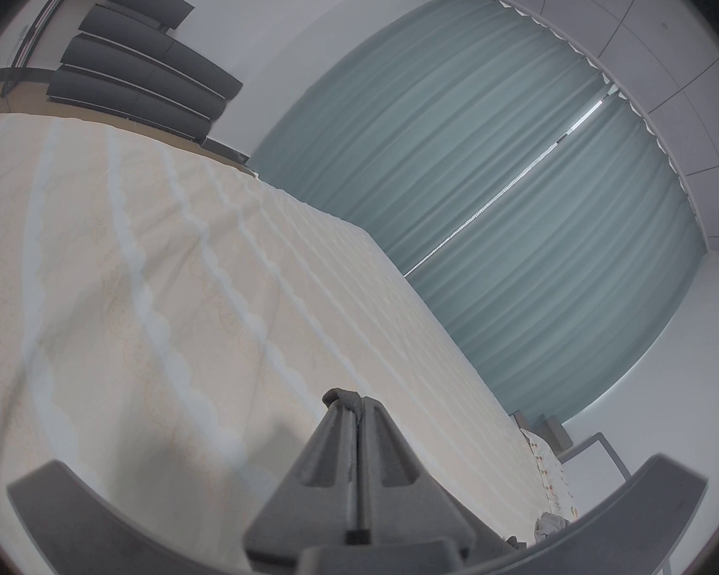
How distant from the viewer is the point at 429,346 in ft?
1.848

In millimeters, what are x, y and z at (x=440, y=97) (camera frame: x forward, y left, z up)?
(1124, -551, 1280)

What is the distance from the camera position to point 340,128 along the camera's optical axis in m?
1.369

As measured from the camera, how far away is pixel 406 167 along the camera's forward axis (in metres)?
1.274

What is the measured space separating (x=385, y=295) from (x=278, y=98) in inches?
71.41

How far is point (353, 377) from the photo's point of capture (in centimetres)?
22.5

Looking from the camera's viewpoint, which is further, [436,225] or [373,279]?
[436,225]

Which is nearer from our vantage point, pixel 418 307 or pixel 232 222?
pixel 232 222

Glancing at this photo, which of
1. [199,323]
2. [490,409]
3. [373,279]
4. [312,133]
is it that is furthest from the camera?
[312,133]

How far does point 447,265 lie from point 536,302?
62.1 centimetres

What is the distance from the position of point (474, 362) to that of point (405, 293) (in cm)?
88.7

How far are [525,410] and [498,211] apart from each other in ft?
4.592

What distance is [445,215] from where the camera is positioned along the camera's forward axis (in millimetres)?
1241

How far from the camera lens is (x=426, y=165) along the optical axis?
48.56 inches

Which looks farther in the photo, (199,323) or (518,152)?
(518,152)

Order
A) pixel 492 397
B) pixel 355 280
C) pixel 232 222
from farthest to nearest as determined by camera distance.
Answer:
pixel 492 397 → pixel 355 280 → pixel 232 222

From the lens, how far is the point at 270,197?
390 millimetres

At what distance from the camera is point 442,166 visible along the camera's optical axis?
1.205m

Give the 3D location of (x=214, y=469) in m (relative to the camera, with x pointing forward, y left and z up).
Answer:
(0.076, 0.074, -0.093)

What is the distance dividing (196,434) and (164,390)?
0.029 metres

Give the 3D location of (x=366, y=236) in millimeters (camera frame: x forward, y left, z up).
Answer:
(1018, -32, 244)

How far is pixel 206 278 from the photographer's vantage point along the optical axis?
0.156 metres

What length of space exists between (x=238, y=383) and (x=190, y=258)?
0.113 metres
